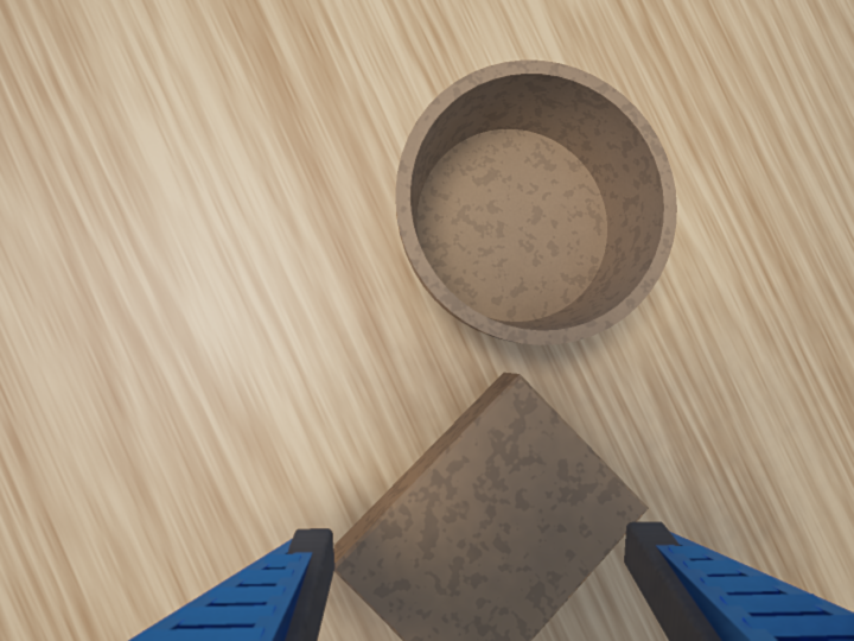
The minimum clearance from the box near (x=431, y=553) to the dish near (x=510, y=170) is 0.8 centimetres.
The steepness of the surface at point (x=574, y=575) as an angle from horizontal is 0 degrees.
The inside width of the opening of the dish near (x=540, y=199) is 5.9 centimetres.
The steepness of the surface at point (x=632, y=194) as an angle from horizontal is 80 degrees.
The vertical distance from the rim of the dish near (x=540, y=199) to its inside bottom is 2.2 centimetres.
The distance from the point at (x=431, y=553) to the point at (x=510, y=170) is 9.8 centimetres.
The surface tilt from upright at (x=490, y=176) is 90 degrees.
